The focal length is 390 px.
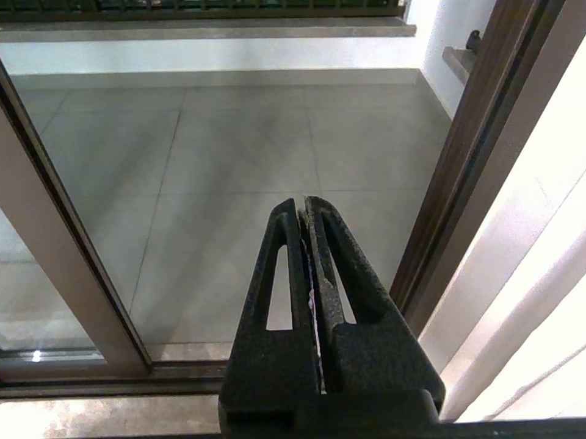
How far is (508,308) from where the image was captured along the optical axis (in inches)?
19.54

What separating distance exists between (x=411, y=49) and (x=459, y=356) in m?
1.688

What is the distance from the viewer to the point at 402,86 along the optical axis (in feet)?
6.277

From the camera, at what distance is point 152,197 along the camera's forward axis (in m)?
1.377

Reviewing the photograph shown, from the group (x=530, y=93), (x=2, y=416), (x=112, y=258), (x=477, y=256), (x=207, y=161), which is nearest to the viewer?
(x=530, y=93)

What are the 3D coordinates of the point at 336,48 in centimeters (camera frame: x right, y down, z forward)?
(20.3, -81.3, 188.6)

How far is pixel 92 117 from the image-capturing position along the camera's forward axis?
1683 mm

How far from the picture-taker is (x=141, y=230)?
1.277 m

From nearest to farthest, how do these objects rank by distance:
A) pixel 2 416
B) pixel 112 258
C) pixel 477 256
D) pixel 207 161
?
pixel 477 256
pixel 2 416
pixel 112 258
pixel 207 161

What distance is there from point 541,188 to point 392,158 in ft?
3.782

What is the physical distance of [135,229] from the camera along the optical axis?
127.6 cm

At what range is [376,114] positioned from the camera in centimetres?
175.4

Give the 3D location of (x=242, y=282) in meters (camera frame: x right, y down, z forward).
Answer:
(-0.149, 0.186, 1.156)

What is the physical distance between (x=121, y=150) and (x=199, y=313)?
82.8cm

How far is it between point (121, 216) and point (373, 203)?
2.842 ft

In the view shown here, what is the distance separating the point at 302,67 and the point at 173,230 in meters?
1.114

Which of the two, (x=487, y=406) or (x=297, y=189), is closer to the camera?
(x=487, y=406)

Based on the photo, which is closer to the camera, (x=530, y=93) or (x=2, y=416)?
(x=530, y=93)

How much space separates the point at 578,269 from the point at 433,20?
1747 mm

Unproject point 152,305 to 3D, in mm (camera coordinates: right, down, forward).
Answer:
(-398, 244, 1096)

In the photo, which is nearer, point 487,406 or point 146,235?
point 487,406

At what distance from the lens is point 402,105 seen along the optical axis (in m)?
1.802

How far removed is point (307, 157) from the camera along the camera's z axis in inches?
61.00
